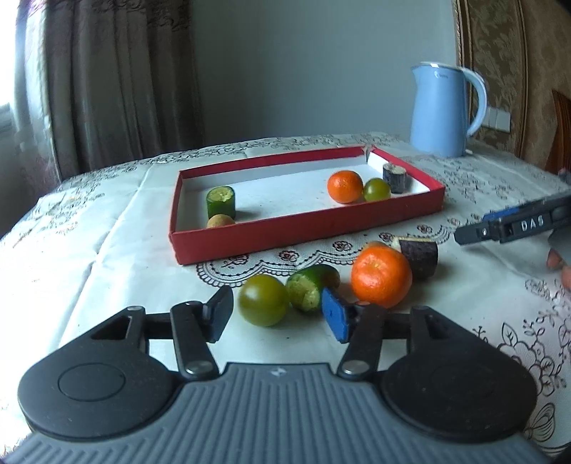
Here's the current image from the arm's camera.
The spot at [145, 249] is how far from the spot at [157, 176] in inches? Round it. Reply in plain English. A string stretched from the spot at [157, 176] to the spot at [145, 249] would measure 10 inches.
When you look at this photo, can you tell me which of the two, the spot at [185, 216] or the spot at [425, 338], is positioned farther away from the camera that took it? Reply in plain English. As for the spot at [185, 216] and the spot at [425, 338], the farther away is the spot at [185, 216].
So how far away from us is the spot at [157, 176] in this picture in inches? Round it. Reply in plain English. The distance between the lens and the spot at [157, 176] is 18 inches.
Which is the far one, the spot at [415, 314] or the spot at [327, 132]? Reply in plain English. Out of the spot at [415, 314] and the spot at [327, 132], the one further from the camera is the spot at [327, 132].
